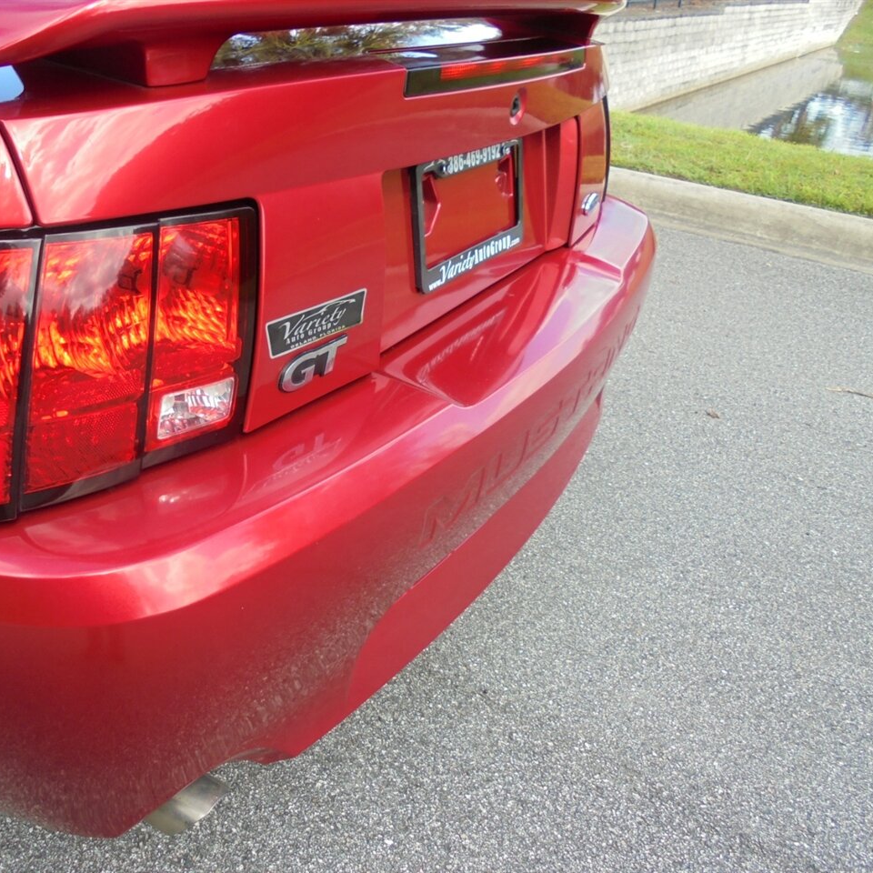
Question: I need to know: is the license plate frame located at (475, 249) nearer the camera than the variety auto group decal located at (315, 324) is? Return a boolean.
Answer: false

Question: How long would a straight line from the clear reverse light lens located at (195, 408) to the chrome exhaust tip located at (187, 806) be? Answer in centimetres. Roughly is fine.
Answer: 48cm

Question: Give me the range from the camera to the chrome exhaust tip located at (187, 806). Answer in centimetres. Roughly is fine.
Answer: 154cm

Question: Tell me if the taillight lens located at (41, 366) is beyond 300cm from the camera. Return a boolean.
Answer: false

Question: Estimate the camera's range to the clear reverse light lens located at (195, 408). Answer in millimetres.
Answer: 1391mm

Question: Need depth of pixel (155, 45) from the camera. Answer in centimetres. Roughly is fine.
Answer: 128cm

